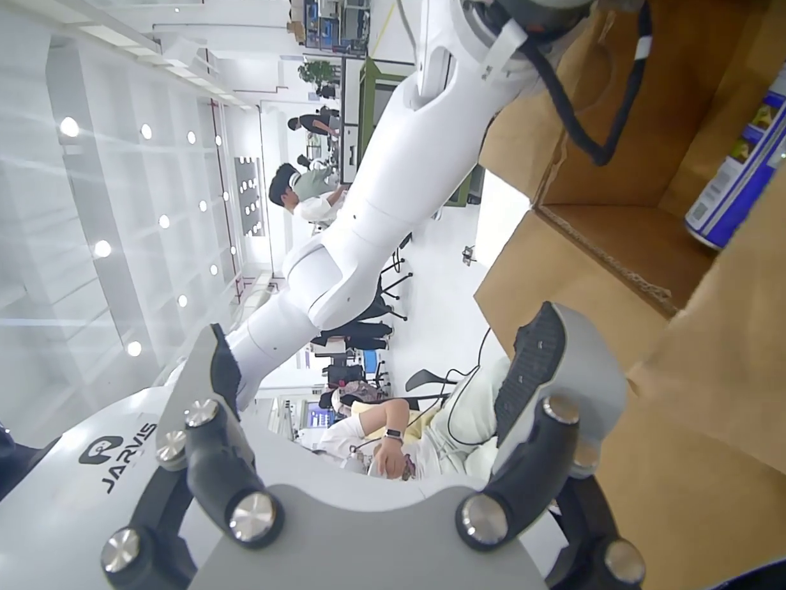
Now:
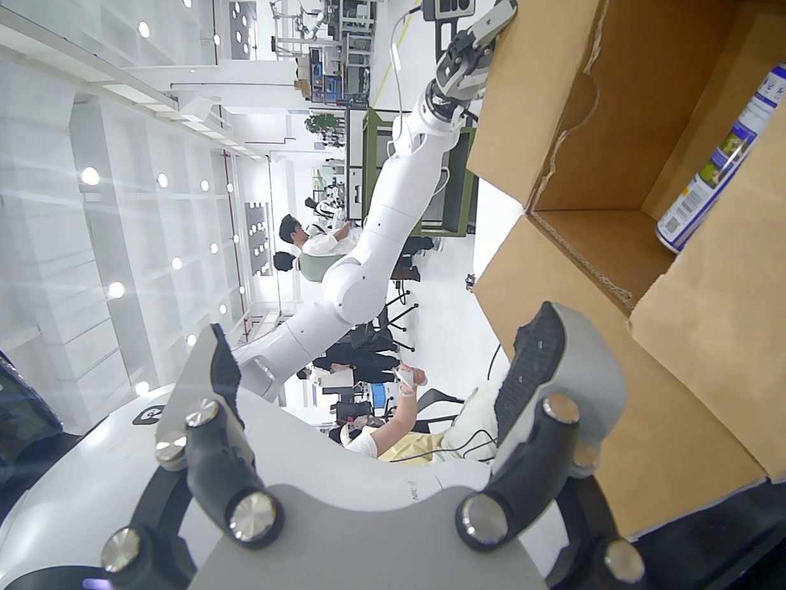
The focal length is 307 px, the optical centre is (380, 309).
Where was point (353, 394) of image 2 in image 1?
[345, 357]
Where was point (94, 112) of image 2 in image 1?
[71, 57]
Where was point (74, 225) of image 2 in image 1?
[54, 180]
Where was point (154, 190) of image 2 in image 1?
[137, 142]
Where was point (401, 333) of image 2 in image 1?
[394, 301]
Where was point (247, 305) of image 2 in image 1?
[239, 266]
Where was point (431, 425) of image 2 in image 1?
[421, 402]
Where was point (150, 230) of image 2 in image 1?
[135, 186]
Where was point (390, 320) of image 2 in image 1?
[384, 288]
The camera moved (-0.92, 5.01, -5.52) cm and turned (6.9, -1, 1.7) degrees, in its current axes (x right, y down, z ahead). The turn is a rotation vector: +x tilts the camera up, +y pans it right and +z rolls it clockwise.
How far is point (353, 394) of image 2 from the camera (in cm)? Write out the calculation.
Match in image 1: (345, 357)
Lens distortion: small
Without the rotation = (345, 357) rotated by (-6.9, 1, -1.7) degrees = (352, 397)
Shift in y = 397 − 394 = 3 px, too small to triangulate
Depth by eye ≈ 472.9 cm
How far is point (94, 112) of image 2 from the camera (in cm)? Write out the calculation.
Match in image 1: (71, 57)
Lens distortion: too large to triangulate
Depth by eye ≈ 385.1 cm
